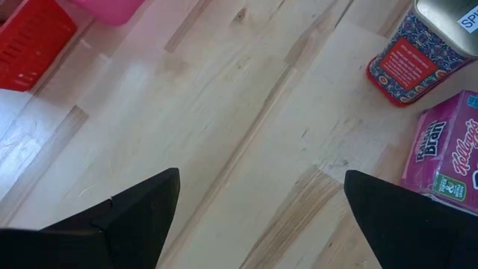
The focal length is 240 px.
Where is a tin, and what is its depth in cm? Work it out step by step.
Position in the image: (430, 49)
Endpoints: (406, 14), (448, 76)
Size in pixels = √((448 − 406)² + (76 − 14)²) = 75 px
True size ≈ 4.4 cm
Distance = focal length × true size ÷ size in pixels = 240 × 4.4 ÷ 75 = 14.1 cm
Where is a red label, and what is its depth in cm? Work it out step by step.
Position in the image: (405, 63)
Endpoints: (390, 50), (423, 79)
Size in pixels = √((423 − 390)² + (79 − 50)²) = 44 px
True size ≈ 2.8 cm
Distance = focal length × true size ÷ size in pixels = 240 × 2.8 ÷ 44 = 15.3 cm
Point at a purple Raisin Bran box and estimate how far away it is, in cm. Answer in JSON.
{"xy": [441, 174], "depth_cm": 14.6}
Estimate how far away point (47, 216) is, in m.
0.22
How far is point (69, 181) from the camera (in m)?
0.23
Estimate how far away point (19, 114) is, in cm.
24.9
